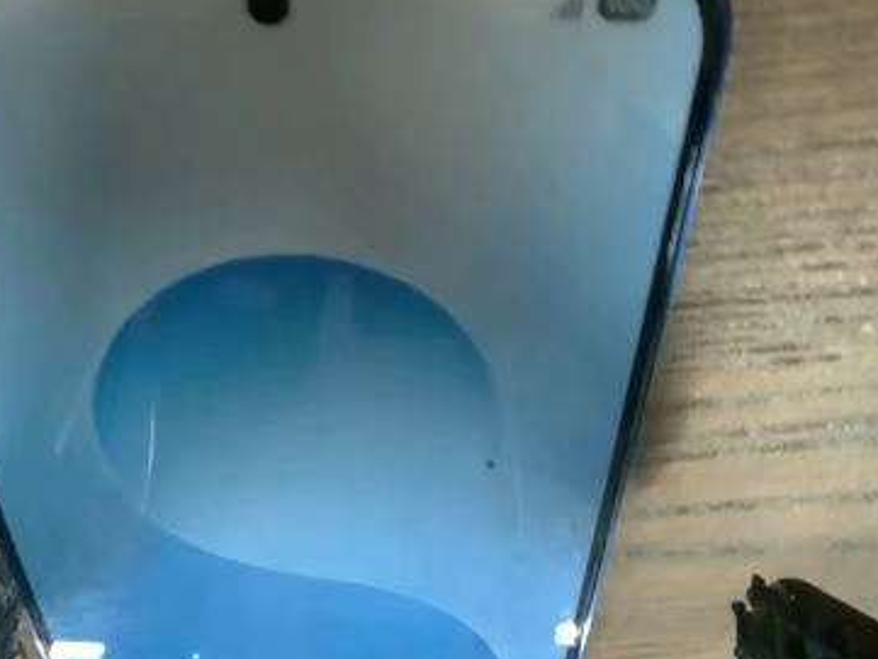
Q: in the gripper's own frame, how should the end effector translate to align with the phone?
Left: 0.9cm, up: 5.4cm.
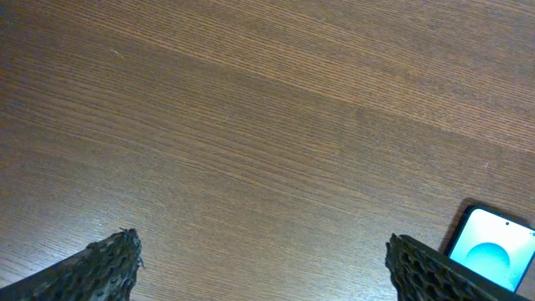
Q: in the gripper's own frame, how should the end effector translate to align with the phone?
Right: 22.4cm, down: 12.9cm.
